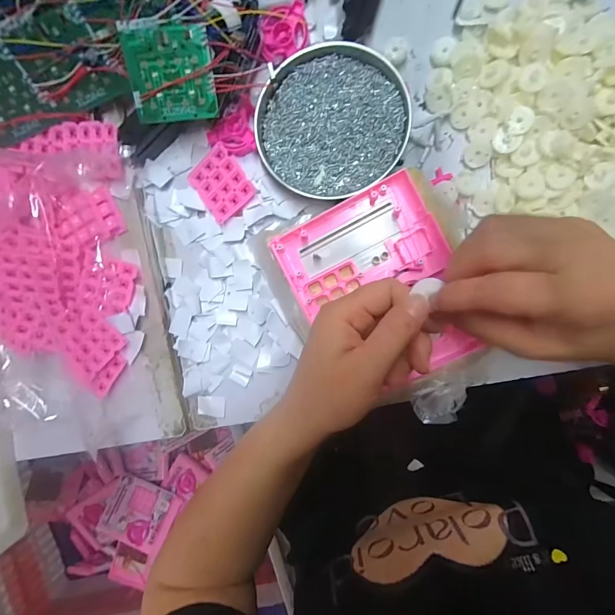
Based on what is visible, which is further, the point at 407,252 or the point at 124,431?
the point at 124,431

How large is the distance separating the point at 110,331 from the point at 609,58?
0.51 meters

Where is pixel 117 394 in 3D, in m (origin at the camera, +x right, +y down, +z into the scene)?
(-0.199, 0.091, 0.350)

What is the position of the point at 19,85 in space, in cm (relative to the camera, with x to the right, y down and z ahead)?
(-26.1, -20.1, 30.3)

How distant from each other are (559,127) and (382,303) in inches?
9.23

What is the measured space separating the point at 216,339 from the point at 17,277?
0.639 feet

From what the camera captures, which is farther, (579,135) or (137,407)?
(137,407)

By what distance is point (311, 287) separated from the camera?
30.8cm

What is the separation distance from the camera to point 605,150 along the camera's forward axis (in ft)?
0.91

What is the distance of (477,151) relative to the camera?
0.31m

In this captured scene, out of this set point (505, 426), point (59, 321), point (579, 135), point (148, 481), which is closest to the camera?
point (579, 135)

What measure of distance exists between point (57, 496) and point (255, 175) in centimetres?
109.7

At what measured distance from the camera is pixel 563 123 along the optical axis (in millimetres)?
282

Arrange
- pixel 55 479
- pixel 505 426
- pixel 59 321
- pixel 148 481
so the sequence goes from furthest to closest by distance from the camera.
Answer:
pixel 55 479 > pixel 148 481 > pixel 505 426 > pixel 59 321

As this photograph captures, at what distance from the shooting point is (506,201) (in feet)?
0.98

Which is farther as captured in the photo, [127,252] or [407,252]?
[127,252]

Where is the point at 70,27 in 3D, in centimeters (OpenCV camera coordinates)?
(-20.1, -23.7, 28.3)

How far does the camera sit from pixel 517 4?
29.4 centimetres

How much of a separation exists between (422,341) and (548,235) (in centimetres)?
9.1

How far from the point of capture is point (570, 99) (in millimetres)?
276

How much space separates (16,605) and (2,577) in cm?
10.3

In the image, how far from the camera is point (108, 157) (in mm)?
325

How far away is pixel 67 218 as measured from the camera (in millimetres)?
331
